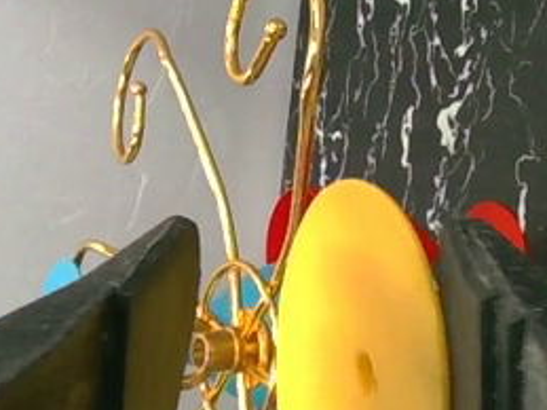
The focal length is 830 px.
[request] Tell me which of the surface at (5, 406) and the surface at (391, 22) is more distant from the lens.
[reply] The surface at (391, 22) is the more distant one.
[request] What distance is the surface at (172, 72) from the camera at?
[reply] 290 millimetres from the camera.
[request] As seen in the photo, which lies farther from the camera: the surface at (507, 199) or the surface at (45, 165)?
[reply] I think the surface at (45, 165).
[request] Is the surface at (41, 197) less than 360 millimetres out from the lens? Answer yes or no.
[reply] No
[request] Based on this photo, what's the distance between the surface at (45, 165) and the surface at (507, 199)?
[reply] About 435 millimetres.
